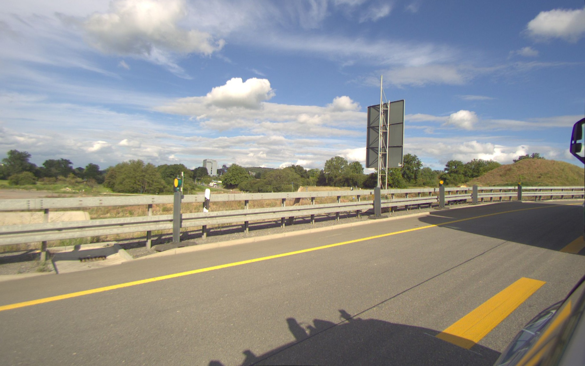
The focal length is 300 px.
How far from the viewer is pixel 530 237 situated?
26.3 ft

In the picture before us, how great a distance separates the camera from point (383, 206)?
12.6 meters

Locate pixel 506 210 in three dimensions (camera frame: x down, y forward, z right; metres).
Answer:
(1.51, 15.55, 11.19)

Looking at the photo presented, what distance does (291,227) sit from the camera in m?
9.43

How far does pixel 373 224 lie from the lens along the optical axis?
10396 mm

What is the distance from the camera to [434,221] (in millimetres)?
11257

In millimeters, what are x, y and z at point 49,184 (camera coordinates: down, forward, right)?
(1391, 79944, -63290)

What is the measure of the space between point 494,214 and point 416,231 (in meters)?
7.06

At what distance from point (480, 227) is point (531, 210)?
27.7ft

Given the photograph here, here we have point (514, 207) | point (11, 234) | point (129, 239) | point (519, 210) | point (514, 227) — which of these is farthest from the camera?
point (514, 207)

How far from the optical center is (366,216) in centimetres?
1221

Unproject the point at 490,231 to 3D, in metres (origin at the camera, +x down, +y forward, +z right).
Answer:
(1.49, 8.98, 5.99)

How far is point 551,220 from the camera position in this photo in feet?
38.4

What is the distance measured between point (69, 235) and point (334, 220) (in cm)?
783

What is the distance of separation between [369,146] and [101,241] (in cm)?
1216

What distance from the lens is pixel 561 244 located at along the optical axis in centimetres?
718

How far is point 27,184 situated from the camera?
77.7m

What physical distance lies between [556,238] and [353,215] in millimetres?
6147

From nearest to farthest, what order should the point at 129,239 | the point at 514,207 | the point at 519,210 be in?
the point at 129,239 < the point at 519,210 < the point at 514,207

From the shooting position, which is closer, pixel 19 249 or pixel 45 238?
pixel 45 238

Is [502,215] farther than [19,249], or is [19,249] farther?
[502,215]

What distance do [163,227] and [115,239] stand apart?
19.5 ft

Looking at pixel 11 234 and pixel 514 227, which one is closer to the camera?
pixel 11 234
